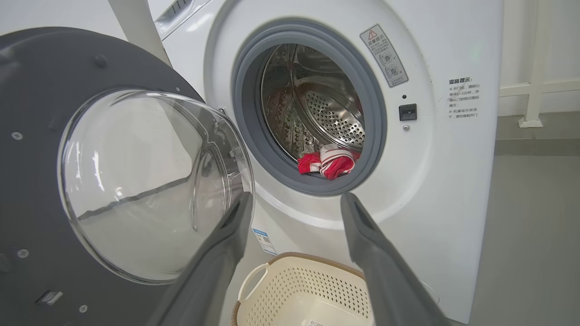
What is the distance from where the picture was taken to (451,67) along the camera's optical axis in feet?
0.739

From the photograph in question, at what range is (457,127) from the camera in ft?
0.813

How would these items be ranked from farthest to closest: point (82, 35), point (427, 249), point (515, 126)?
point (515, 126)
point (427, 249)
point (82, 35)

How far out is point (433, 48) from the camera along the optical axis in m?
0.227

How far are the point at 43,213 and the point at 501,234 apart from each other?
2.754ft

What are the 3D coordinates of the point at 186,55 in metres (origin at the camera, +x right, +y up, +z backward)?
(-0.211, 0.219, -0.446)

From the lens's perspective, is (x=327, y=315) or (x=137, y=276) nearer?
(x=137, y=276)

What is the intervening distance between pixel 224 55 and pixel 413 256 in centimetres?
49.7

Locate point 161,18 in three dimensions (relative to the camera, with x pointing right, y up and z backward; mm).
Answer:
(-262, 296, -444)

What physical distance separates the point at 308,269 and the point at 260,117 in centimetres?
37.6

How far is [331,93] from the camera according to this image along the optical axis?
0.645 m

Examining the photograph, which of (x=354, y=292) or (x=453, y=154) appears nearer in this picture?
(x=453, y=154)

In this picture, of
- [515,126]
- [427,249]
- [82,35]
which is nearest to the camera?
[82,35]

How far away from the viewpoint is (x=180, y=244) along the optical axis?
28.1 centimetres

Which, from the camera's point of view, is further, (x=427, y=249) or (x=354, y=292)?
(x=354, y=292)

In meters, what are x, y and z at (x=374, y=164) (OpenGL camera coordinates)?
(0.136, -0.003, -0.355)

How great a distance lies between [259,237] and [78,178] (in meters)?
0.527

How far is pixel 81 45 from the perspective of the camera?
0.780ft

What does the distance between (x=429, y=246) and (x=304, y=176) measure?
0.267 meters

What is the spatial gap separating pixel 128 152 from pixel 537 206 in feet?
3.061

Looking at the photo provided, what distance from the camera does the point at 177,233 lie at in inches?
10.99

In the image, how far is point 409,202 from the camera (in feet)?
1.084

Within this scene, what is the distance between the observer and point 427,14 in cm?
21.6
